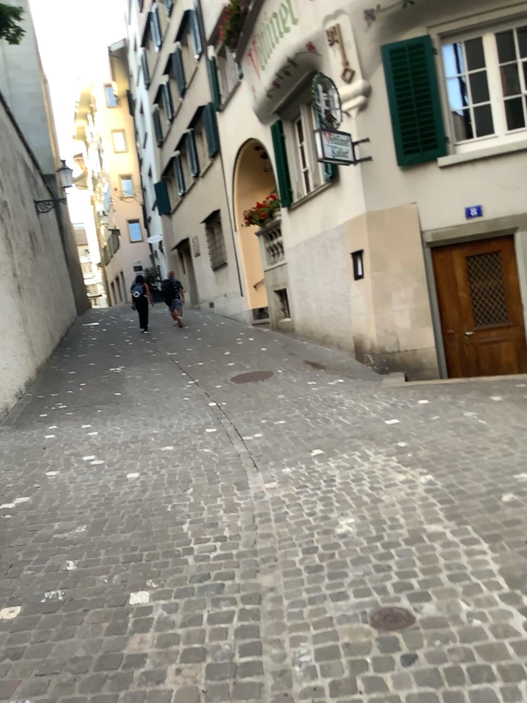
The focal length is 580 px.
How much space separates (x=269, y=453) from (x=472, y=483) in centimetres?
175

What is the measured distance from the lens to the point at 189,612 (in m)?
2.51

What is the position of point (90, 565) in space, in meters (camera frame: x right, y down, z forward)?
(-0.90, 1.16, 3.04)

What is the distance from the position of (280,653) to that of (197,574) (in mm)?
772

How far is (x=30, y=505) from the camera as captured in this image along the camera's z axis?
162 inches

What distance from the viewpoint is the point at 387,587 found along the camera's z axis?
8.12 feet

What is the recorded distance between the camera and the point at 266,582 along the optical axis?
2.69 metres

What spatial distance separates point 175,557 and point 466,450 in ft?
7.64

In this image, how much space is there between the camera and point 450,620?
2.17m

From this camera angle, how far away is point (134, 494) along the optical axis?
418 cm

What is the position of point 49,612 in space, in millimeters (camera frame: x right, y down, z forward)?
(-949, 1197, 2598)

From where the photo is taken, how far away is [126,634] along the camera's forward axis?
2.38 metres

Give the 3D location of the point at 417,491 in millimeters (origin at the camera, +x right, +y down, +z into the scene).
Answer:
(944, 900, 3549)

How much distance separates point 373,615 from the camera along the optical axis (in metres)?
2.27

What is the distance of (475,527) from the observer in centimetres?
293

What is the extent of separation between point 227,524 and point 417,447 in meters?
1.76
